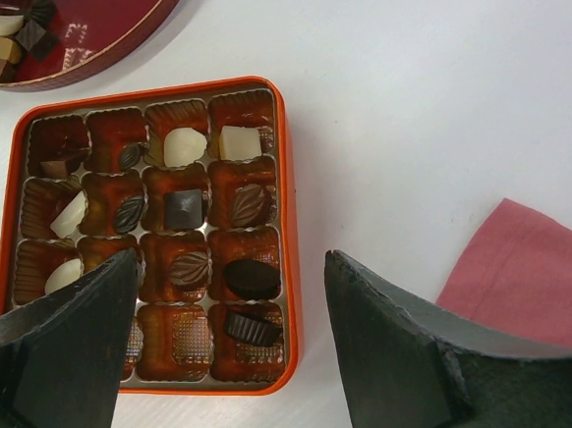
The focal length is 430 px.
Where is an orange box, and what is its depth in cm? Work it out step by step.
Location: (191, 360)
Opposite edges: (137, 93), (151, 393)
Span in the image = sqrt((151 - 137)^2 + (393 - 93)^2) = 300 px
Real span ≈ 18.5 cm
Distance = focal length * real span / span in the image = 430 * 18.5 / 300 = 26.5 cm
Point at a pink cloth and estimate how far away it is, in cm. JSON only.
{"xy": [541, 285], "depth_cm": 24.6}
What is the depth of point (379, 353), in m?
0.093
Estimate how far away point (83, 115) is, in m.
0.288
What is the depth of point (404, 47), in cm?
30.3
